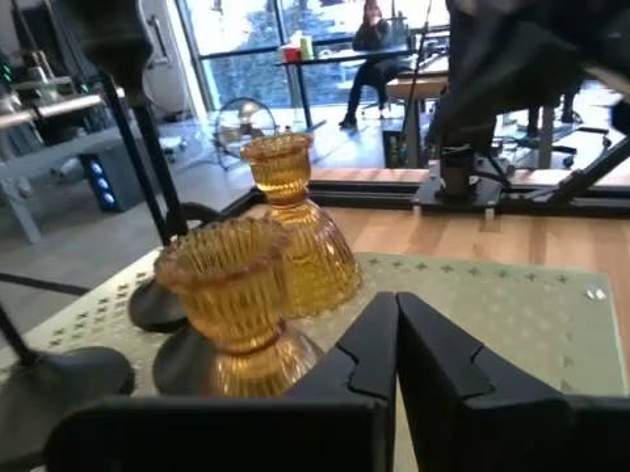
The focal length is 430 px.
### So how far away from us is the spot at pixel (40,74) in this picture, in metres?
3.740 m

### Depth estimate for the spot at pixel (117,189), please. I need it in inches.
149.6 in

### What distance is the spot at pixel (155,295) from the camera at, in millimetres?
268 mm

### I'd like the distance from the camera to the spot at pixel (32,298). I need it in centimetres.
268.6 cm

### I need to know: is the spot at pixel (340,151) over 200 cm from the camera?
Yes

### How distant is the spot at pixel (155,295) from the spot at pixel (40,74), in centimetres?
431.3 cm

